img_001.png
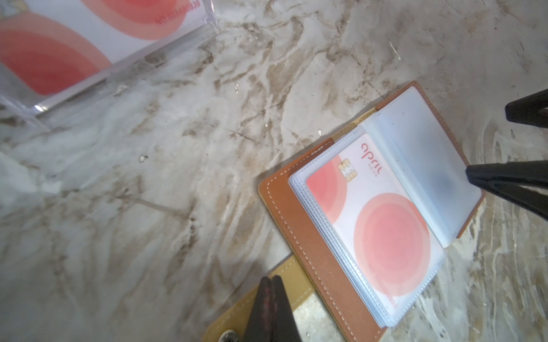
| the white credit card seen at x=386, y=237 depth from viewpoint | 11.2 centimeters |
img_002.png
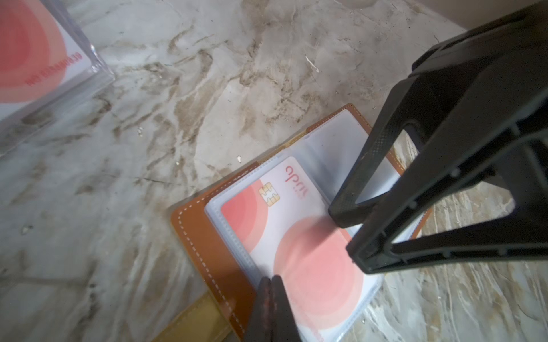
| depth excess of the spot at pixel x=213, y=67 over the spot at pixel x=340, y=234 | 2.6 centimeters |
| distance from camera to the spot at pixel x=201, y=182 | 11.4 centimeters |
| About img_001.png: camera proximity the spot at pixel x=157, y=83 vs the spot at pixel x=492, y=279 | the spot at pixel x=157, y=83 |
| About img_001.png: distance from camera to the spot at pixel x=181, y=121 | 10.5 centimeters |
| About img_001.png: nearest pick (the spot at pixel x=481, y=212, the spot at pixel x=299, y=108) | the spot at pixel x=299, y=108 |
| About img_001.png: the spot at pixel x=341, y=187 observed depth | 11.0 centimeters |
